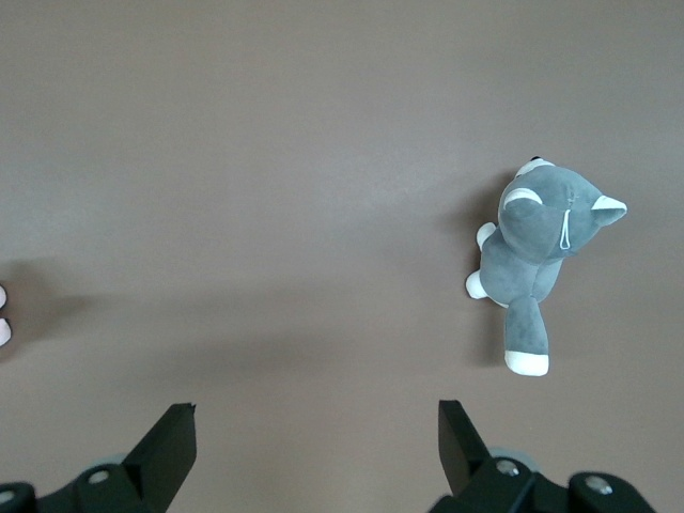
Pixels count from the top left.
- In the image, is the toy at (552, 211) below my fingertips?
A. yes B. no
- B.
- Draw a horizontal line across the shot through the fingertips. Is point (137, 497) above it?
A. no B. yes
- A.
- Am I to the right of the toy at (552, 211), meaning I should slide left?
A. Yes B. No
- B.
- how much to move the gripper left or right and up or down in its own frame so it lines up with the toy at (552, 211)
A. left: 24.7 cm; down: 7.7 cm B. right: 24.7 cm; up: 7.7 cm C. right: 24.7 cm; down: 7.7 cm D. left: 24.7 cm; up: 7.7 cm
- B.
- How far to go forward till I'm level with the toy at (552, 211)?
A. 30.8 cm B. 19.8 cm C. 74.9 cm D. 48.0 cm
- A.
